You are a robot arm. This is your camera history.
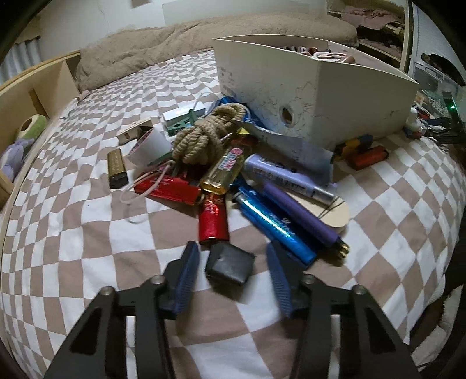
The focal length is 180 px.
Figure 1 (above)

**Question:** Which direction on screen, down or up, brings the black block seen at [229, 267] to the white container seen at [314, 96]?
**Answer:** up

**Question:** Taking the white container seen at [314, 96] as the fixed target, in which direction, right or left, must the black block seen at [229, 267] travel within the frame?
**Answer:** right

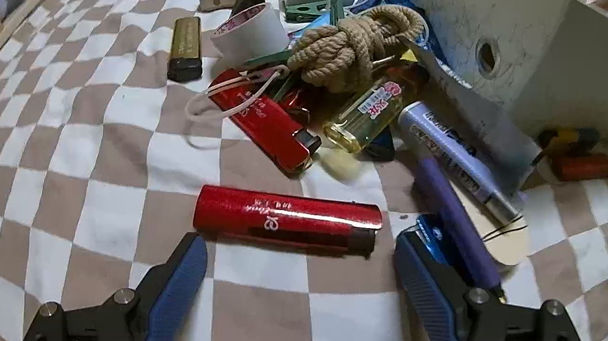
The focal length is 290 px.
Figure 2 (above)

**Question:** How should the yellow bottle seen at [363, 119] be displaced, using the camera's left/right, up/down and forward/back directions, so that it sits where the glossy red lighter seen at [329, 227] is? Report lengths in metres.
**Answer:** 0.018 m to the left / 0.047 m down / 0.018 m back

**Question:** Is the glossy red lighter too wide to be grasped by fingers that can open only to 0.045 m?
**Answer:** no

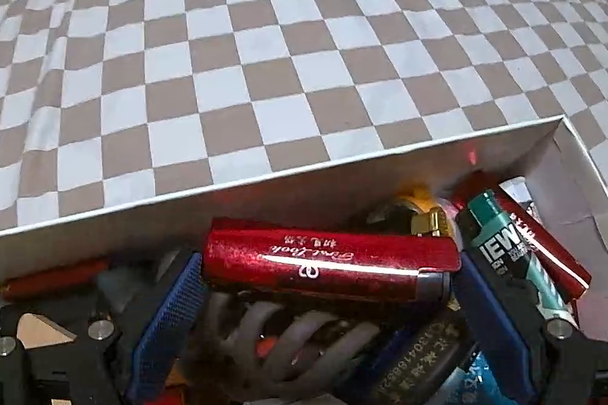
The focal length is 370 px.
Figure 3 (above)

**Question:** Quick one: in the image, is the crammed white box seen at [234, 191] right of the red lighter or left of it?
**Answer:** left

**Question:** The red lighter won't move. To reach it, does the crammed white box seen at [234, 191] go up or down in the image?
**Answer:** down

